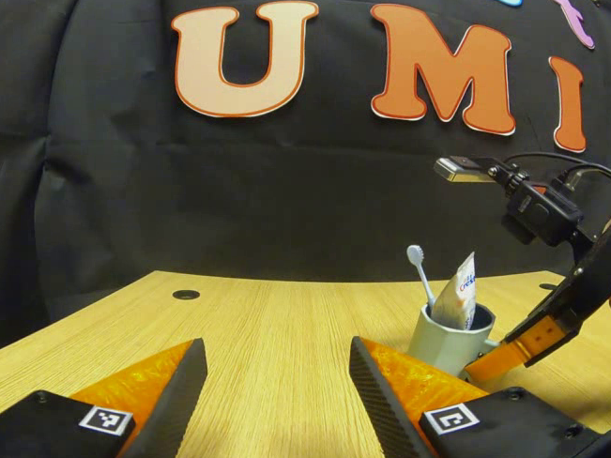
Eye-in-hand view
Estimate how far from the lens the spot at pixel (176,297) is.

53.3 centimeters

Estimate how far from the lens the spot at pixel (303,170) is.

59.7 centimeters

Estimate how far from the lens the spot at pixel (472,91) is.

54.7 centimeters

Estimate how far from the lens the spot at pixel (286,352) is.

38.3 centimeters

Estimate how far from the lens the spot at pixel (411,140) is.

58.2 centimeters

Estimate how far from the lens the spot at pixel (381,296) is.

60.5 centimeters

